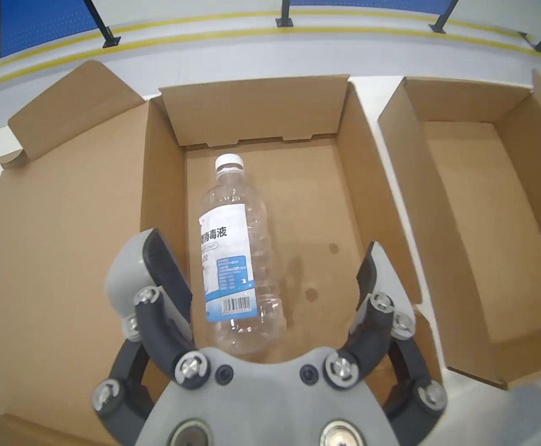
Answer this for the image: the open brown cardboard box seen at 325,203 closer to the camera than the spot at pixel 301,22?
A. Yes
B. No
A.
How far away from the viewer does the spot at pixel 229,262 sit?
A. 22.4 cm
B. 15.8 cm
B.
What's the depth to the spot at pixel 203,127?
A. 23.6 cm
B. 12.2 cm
A.
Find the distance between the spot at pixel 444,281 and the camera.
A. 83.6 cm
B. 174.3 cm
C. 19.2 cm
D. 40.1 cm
C.
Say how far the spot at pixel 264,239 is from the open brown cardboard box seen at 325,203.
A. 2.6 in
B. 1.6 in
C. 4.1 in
C.
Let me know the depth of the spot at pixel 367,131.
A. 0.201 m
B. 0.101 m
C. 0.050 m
A.
